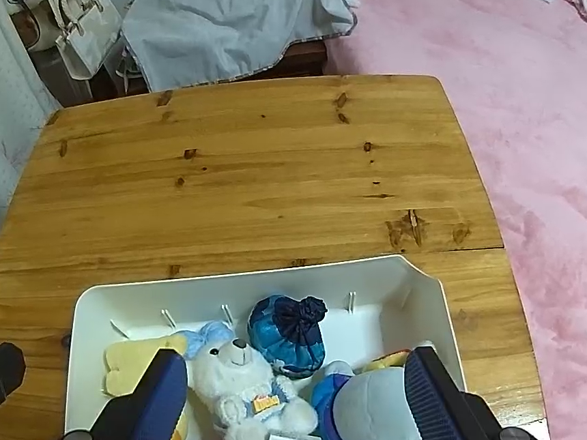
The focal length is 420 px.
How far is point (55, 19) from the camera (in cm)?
80.0
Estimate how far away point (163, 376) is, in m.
0.10
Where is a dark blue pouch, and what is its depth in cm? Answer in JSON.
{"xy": [288, 335], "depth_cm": 35.3}
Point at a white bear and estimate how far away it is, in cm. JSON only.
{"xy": [247, 396], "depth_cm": 31.8}
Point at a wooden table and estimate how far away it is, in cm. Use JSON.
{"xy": [237, 174], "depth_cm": 51.4}
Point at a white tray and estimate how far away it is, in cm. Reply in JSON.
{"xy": [428, 304], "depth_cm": 35.1}
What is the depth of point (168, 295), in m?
0.35
